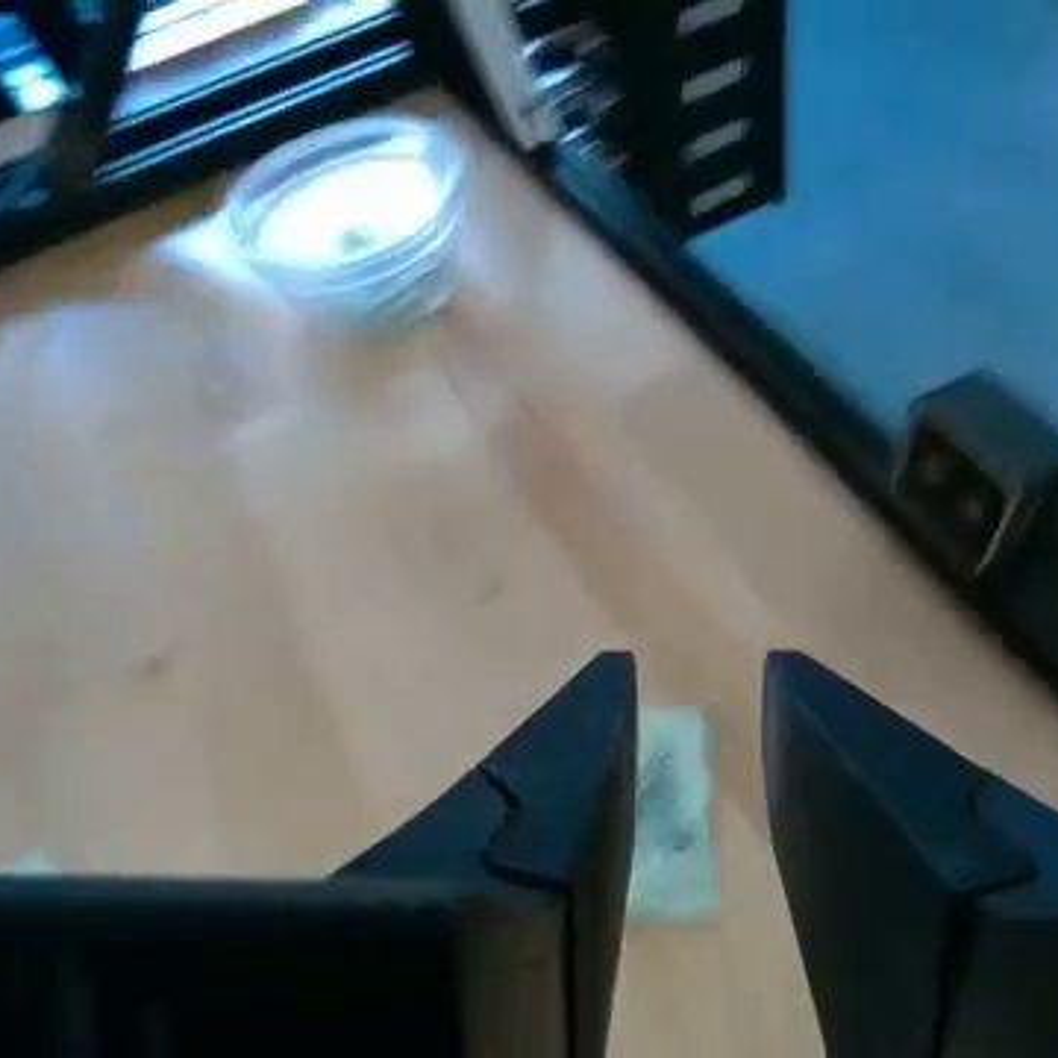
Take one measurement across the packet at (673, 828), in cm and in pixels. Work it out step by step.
True size ≈ 6.4 cm
Opposite edges: (673, 706), (673, 921)
Apparent size = 921 − 706 = 215 px
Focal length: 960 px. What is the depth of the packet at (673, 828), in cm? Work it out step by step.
Depth = focal length × true size / apparent size = 960 × 6.4 / 215 = 28.6 cm
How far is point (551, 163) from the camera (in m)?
0.491
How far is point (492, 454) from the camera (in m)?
0.378
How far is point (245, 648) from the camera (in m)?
0.338
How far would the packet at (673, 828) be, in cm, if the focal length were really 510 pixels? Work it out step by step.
Depth = focal length × true size / apparent size = 510 × 6.4 / 215 = 15.2 cm
